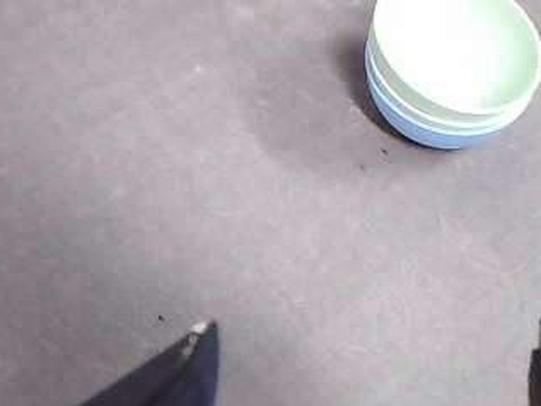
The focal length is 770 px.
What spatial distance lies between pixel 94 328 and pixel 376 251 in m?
0.204

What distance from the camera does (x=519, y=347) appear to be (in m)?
0.541

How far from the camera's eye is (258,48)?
67.3 centimetres

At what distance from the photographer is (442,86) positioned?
2.101ft

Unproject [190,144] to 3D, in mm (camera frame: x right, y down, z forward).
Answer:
(-62, -46, 621)

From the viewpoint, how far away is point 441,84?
0.641m

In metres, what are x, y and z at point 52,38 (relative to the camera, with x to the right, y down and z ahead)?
(-0.178, -0.136, 0.671)

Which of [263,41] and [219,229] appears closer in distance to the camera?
[219,229]

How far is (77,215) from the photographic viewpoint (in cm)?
58.6

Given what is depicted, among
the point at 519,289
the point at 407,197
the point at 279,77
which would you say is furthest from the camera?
the point at 279,77

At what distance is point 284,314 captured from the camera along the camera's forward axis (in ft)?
1.806

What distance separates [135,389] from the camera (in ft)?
0.353

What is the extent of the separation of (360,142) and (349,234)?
0.283ft

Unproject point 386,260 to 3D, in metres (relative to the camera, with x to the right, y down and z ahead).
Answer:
(0.086, 0.043, 0.574)

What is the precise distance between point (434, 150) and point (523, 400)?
8.32 inches

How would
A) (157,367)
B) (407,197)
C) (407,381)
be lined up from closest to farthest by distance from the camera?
1. (157,367)
2. (407,381)
3. (407,197)

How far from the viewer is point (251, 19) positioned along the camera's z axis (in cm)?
69.1

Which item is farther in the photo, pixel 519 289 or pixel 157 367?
pixel 519 289

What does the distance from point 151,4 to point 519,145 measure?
0.341 metres

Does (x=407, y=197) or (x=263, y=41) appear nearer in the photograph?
(x=407, y=197)

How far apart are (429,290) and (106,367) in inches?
8.99

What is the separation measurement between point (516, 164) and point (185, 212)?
27.0 cm

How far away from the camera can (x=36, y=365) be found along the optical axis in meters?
0.529
